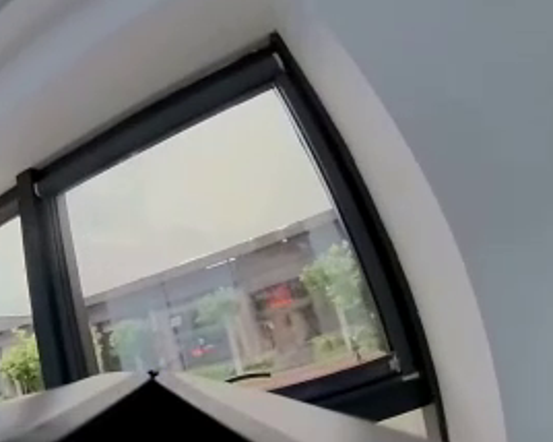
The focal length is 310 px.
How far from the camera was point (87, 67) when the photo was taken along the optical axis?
605mm

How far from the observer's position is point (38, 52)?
0.577 meters

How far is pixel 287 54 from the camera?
0.786m

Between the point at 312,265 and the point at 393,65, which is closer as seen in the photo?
the point at 393,65

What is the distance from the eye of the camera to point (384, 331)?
27.19 inches

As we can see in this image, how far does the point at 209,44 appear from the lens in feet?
2.425

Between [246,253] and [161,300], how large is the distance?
0.267 meters

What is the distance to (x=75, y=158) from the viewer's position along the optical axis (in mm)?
820

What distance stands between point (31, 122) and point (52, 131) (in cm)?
7.5

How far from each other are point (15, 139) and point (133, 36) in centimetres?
47.3

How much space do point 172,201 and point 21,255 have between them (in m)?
0.617

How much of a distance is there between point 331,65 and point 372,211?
306mm

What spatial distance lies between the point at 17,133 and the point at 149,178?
0.422m

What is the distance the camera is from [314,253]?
0.782 m

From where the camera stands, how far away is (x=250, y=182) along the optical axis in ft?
2.711

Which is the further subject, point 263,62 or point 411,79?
point 263,62

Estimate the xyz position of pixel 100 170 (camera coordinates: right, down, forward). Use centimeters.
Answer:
(-51.9, -15.9, 82.1)

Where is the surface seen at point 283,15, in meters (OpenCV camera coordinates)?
(0.046, -0.481, 0.686)

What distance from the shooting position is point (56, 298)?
738mm

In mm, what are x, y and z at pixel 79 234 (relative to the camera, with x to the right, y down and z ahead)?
(-613, 45, 843)
